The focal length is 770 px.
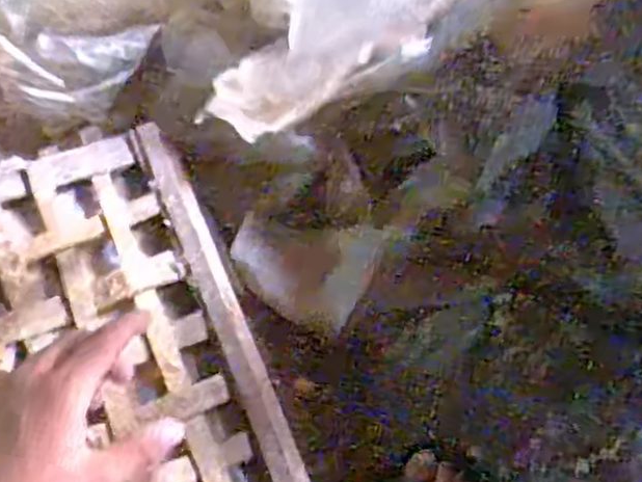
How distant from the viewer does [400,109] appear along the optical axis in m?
0.882

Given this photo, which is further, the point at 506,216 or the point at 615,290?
the point at 506,216

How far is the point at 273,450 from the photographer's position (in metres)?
0.730

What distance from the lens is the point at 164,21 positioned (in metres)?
0.953

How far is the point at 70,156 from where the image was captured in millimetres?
870

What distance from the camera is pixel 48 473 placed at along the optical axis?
36.4 cm

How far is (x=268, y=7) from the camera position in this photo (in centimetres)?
90.2

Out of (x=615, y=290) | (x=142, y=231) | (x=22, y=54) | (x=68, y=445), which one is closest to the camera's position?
(x=68, y=445)

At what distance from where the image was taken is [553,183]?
2.687 ft

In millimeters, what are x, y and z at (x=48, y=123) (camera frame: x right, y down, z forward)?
(-343, -148, 943)

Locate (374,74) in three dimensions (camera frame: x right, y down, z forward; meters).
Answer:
(0.055, -0.181, 0.882)

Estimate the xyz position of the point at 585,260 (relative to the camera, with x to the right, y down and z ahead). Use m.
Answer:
(0.251, 0.021, 0.786)

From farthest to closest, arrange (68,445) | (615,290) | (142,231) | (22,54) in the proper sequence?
(22,54) > (142,231) > (615,290) > (68,445)

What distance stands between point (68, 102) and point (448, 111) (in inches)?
18.02

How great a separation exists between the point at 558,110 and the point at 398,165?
16.8 cm

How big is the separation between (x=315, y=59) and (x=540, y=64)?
0.236 metres

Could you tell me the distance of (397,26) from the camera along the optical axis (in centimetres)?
87.4

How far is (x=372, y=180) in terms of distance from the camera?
88.3cm

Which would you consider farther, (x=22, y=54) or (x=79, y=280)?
(x=22, y=54)

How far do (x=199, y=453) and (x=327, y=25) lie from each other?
489 millimetres

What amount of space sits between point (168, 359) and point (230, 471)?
5.11 inches

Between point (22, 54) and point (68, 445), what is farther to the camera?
point (22, 54)

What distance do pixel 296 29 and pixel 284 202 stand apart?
7.60 inches
